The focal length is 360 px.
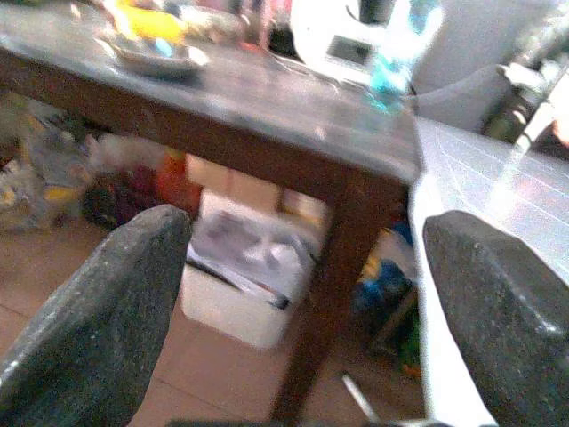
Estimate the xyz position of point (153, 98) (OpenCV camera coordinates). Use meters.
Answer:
(-0.189, -0.154, 0.511)

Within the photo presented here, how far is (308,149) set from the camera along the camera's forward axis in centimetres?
46.8

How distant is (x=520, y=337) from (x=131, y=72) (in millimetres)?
547

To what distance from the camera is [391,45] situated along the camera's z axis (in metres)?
0.628

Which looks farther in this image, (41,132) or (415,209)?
(41,132)

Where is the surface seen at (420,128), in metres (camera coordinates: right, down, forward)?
(0.231, -0.136, 0.625)

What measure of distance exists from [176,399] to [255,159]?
0.656m

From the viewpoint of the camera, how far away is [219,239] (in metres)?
0.970

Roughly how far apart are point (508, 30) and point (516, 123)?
0.324 m

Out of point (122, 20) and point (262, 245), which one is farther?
point (262, 245)

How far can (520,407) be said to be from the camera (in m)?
0.064

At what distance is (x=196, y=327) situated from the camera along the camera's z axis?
102.9 cm

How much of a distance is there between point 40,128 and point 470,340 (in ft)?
4.438

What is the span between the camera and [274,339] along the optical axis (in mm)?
1000

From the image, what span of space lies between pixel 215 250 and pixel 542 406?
0.903 m

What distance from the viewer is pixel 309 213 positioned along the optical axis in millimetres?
1090

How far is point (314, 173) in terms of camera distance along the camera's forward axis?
19.21 inches

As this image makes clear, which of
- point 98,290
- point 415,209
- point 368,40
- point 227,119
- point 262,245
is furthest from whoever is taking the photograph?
point 262,245

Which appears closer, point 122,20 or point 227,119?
point 227,119

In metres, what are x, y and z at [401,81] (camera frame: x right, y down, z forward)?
(0.207, -0.226, 0.650)

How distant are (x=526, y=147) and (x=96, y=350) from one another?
2.681 ft

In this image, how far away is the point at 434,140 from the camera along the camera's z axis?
22.38 inches

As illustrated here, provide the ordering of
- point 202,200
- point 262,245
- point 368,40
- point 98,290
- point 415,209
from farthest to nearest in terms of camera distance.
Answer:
point 202,200
point 262,245
point 368,40
point 415,209
point 98,290
